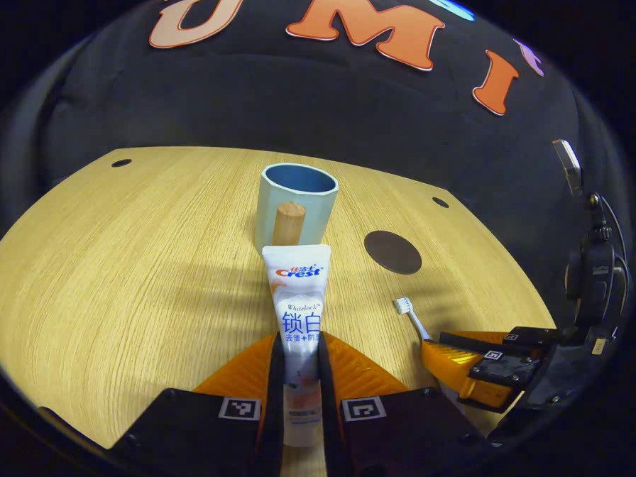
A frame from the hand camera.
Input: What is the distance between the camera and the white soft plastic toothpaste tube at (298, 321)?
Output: 134 millimeters
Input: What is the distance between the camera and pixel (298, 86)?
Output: 430 millimeters
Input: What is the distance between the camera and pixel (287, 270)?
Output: 142 millimeters
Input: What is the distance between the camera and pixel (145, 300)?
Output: 173 millimeters
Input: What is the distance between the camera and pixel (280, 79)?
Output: 409 millimeters
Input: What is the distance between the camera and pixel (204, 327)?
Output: 175 millimeters
